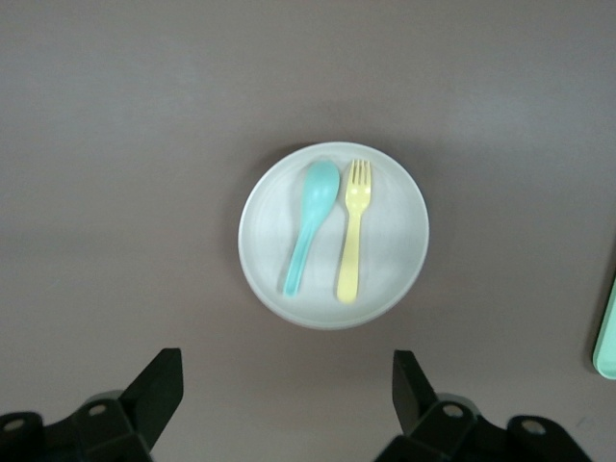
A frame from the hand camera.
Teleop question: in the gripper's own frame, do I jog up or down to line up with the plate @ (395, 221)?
up
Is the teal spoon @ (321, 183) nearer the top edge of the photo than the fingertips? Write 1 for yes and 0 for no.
1
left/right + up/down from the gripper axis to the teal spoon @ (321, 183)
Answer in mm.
21 millimeters right and 95 millimeters up
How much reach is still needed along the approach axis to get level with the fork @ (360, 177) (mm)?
approx. 221 millimeters
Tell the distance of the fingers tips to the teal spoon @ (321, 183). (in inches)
approx. 9.1 inches
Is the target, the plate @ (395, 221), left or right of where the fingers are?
right
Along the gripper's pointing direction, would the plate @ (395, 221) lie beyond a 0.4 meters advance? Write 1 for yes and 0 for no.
0
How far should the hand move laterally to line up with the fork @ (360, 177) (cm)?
6.0 centimeters right
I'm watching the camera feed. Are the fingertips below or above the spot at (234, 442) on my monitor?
above
